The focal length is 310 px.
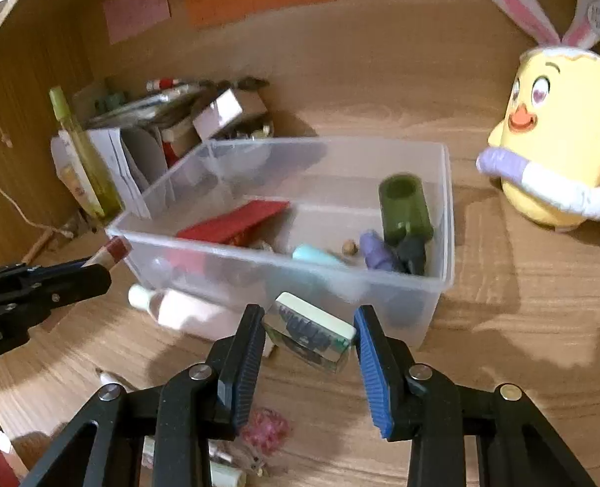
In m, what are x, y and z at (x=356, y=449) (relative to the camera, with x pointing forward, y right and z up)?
(0.147, 0.032, -0.119)

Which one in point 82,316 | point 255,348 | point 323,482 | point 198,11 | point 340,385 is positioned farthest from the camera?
point 198,11

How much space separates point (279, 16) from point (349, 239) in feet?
0.947

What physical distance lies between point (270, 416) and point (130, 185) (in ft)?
1.056

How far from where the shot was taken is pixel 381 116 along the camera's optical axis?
0.359 metres

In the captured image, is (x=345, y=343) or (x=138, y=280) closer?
(x=345, y=343)

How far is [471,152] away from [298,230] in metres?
0.253

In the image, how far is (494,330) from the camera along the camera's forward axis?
18.2cm

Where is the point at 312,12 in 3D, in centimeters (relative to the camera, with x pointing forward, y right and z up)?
(29.2, 1.4, 27.7)

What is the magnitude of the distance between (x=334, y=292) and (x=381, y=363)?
0.091 metres

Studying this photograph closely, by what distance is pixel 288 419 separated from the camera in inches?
6.61

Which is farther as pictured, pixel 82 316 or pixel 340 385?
pixel 82 316

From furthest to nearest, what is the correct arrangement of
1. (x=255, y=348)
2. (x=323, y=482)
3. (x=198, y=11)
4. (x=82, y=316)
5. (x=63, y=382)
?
(x=198, y=11) → (x=82, y=316) → (x=63, y=382) → (x=323, y=482) → (x=255, y=348)

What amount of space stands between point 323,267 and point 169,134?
0.301 m

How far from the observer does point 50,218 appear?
407mm

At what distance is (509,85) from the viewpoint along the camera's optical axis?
267 millimetres

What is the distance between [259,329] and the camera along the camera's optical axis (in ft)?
0.351

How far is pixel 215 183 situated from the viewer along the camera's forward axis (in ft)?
1.151

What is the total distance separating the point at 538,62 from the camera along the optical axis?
174mm

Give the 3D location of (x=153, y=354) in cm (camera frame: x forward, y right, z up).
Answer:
(22.0, -12.1, -9.1)

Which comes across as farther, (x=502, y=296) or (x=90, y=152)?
(x=90, y=152)

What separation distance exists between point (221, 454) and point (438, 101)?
0.408 meters

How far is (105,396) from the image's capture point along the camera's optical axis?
59 millimetres
